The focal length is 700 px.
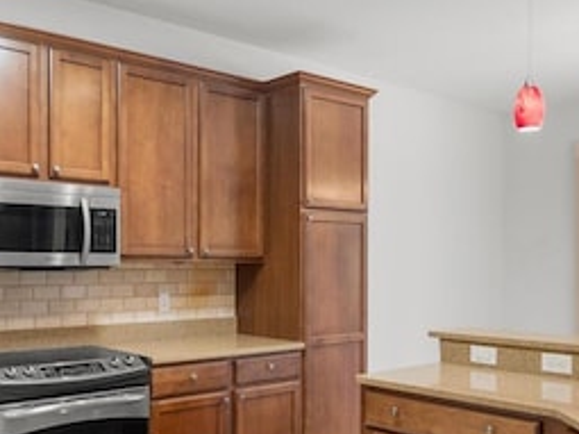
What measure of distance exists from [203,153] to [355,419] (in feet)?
6.41

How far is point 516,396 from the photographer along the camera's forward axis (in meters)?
2.60

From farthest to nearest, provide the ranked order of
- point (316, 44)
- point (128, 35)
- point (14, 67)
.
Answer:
point (316, 44)
point (128, 35)
point (14, 67)

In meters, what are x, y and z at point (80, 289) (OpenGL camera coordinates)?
(-1.20, -0.42, -3.86)

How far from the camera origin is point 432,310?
6201 mm

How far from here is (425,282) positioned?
6.13 m

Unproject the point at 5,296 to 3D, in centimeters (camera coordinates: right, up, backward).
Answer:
(-150, -42, -354)

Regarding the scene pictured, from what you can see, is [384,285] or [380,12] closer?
[380,12]

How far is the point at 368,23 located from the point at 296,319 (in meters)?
1.90

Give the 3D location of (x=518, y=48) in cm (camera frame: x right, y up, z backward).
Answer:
(156, 115, -514)

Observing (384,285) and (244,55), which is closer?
(244,55)

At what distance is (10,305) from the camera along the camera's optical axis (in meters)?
3.55

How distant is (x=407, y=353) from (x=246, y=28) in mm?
2973

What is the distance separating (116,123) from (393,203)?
284cm

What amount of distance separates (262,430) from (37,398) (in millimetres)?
1436

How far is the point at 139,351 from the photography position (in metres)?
3.75

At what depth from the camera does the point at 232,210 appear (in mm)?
4237

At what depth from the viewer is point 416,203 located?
6100 mm

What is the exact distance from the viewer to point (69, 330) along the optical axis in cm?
378

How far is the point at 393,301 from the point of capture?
19.0ft

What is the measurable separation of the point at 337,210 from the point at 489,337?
1448 millimetres

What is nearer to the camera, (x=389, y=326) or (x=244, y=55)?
(x=244, y=55)

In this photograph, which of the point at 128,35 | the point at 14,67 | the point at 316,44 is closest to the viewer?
the point at 14,67
